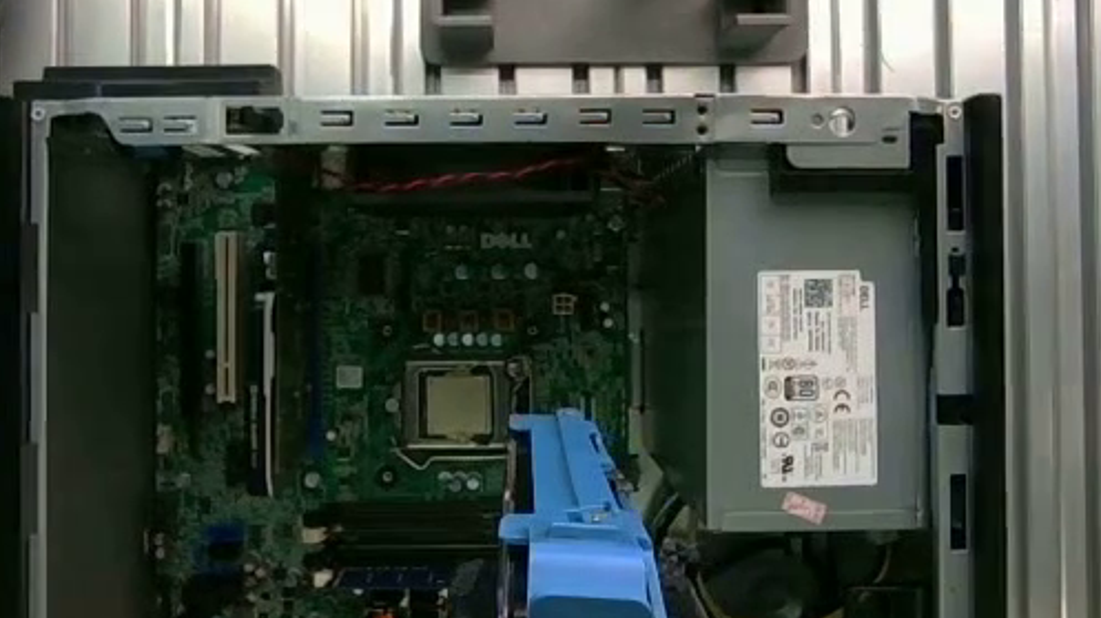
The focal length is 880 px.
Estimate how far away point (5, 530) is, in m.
0.295
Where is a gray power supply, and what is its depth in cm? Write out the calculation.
Position in the image: (809, 355)
Opposite edges: (786, 186), (792, 527)
Span in the image = √((792 - 786)² + (527 - 186)²) = 341 px
True span ≈ 12.3 cm
Distance from the camera = focal length × true span / span in the image = 880 × 12.3 / 341 = 31.7 cm
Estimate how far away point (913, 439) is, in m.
0.313
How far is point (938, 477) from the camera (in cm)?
30.6
